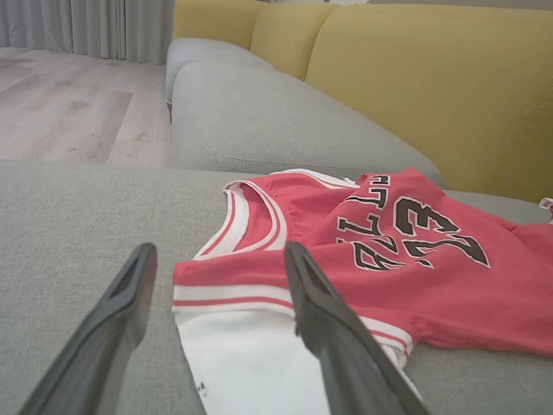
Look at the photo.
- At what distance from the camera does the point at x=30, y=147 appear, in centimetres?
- 113.3 centimetres
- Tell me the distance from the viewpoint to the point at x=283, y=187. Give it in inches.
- 14.6 inches
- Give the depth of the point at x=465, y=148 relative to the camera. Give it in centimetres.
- 79.7 centimetres
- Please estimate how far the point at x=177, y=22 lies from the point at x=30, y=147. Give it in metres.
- 1.811 metres
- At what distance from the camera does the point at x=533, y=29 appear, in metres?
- 0.713 metres
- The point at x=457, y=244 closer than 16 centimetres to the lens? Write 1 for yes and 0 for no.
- 0
